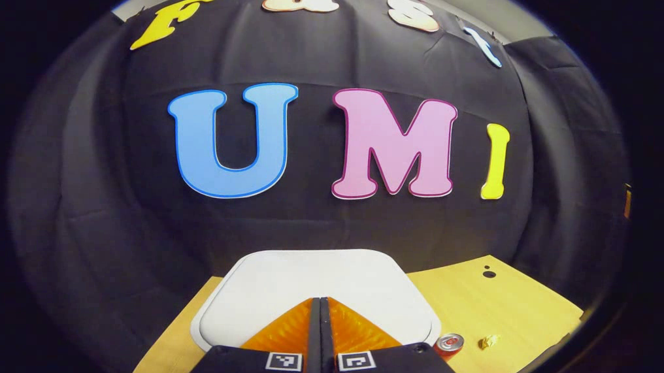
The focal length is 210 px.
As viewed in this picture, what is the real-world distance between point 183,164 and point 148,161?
140mm

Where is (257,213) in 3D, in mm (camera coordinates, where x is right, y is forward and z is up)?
(-194, 511, -79)

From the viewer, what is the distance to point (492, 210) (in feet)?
2.034

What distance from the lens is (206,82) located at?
15.31 inches

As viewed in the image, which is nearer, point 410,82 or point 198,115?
point 198,115

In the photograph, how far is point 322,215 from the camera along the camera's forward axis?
53.7 cm

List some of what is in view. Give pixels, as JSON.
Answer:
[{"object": "can", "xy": [448, 343]}, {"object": "tabletop", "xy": [508, 311]}, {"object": "garbage bin", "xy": [319, 284]}]

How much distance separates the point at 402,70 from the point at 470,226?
2.020 ft

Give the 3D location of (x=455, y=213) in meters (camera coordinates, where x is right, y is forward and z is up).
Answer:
(0.405, 0.595, -0.094)

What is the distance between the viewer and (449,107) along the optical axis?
489 millimetres

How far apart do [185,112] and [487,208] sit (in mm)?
1007

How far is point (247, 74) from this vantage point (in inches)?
15.92

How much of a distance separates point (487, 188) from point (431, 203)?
260 mm

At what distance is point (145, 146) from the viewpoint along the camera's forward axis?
15.70 inches

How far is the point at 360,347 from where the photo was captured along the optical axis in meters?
0.071

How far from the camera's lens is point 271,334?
83mm

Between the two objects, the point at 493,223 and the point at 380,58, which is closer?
the point at 380,58

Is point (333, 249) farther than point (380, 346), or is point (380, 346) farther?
point (333, 249)
